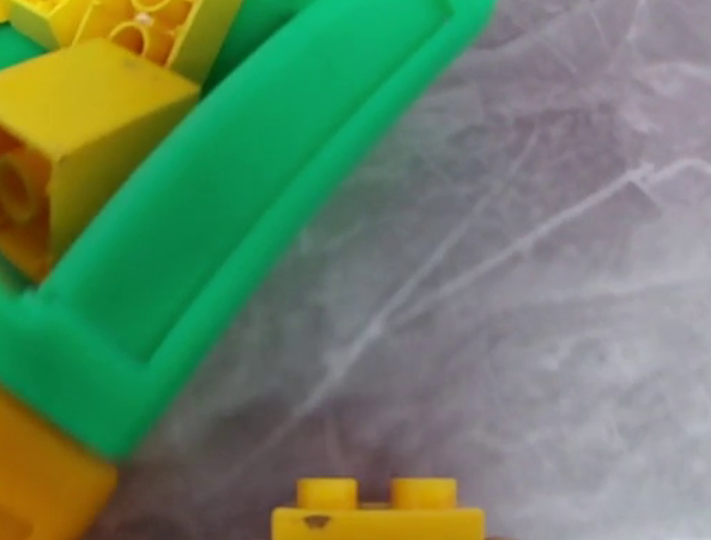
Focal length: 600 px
Q1. Pixel [26, 130] or pixel [76, 24]: which one is nearer the camera?
A1. Comparing pixel [26, 130] and pixel [76, 24], the smaller distance from the camera belongs to pixel [26, 130].

Q2. what is distance of pixel [620, 165] to the camera
Use inches.
A2. Pixel [620, 165] has a depth from the camera of 5.5 inches.

Q3. Estimate how far from the lens pixel [605, 315] is. Use inches.
A3. The range from the camera to pixel [605, 315] is 5.0 inches.

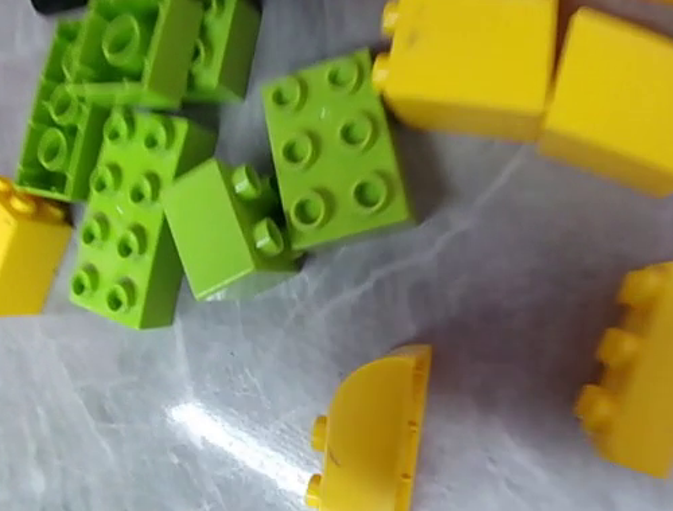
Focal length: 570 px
Q4. what is distance of pixel [442, 358] to the camera
Use inches.
A4. Pixel [442, 358] has a depth from the camera of 6.1 inches.

Q5. Estimate how far from the lens pixel [617, 330] is. Use inches.
A5. The range from the camera to pixel [617, 330] is 5.2 inches.

